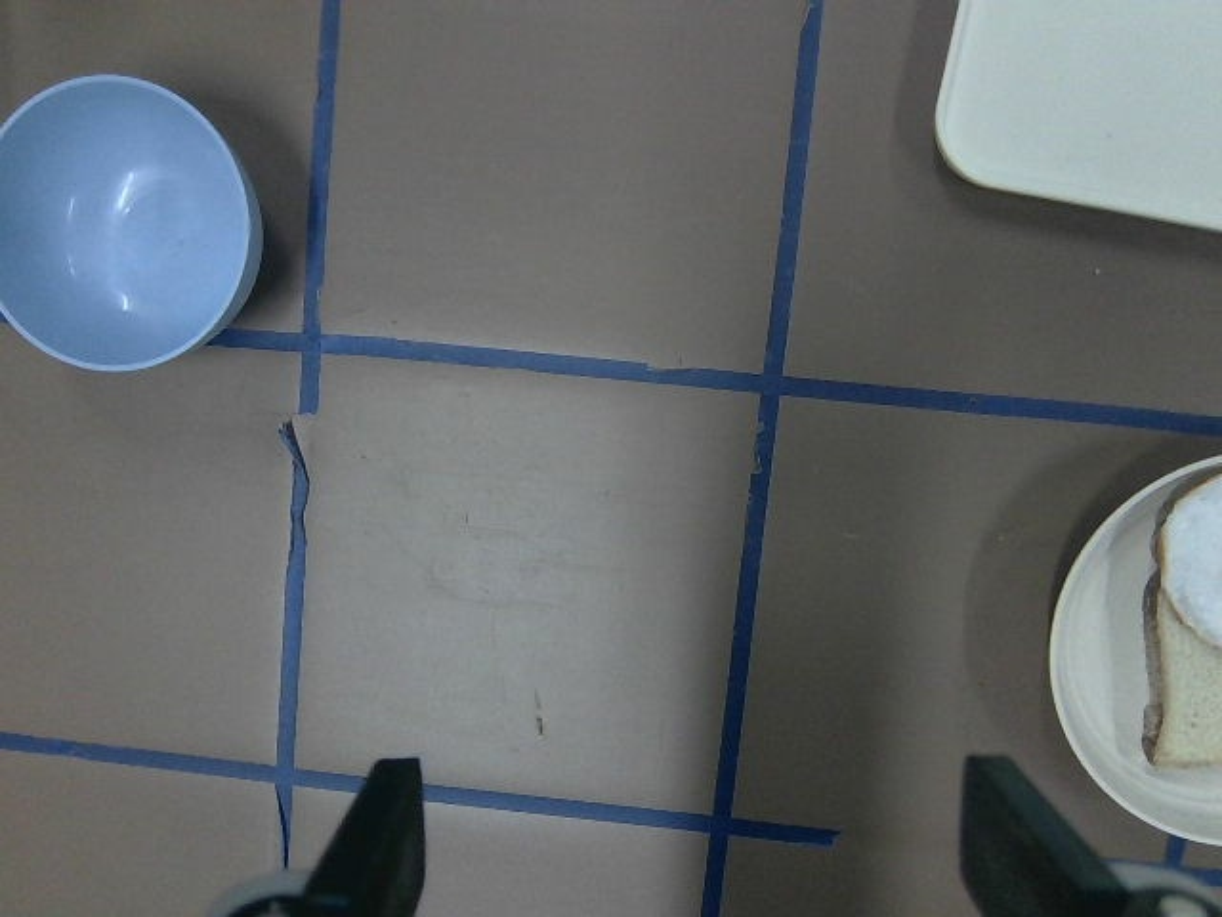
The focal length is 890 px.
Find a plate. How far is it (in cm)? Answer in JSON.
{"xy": [1096, 648], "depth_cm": 45.3}
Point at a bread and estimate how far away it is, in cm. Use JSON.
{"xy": [1180, 736], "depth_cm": 44.1}
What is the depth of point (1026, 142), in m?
0.44
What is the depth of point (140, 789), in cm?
49.5
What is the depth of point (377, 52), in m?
0.45
